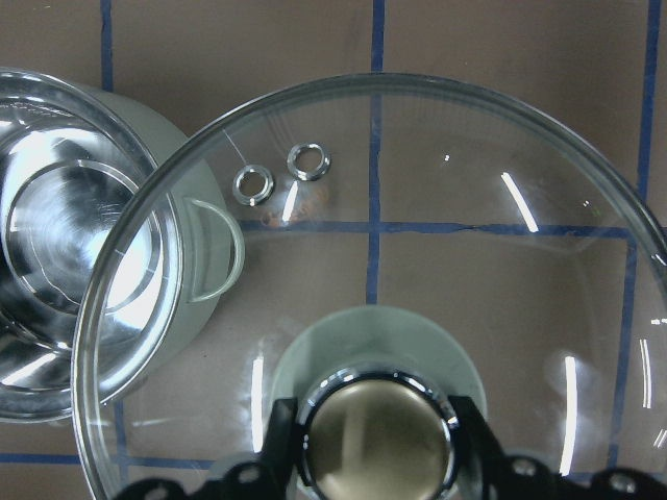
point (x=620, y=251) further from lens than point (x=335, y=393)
Yes

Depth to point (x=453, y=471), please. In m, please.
0.129 metres

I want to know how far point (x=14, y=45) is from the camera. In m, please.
0.435 metres

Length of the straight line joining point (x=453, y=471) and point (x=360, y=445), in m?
0.026 metres

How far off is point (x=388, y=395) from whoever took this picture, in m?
0.134 metres

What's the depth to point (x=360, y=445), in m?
0.131 metres

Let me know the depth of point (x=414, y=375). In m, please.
0.138 metres

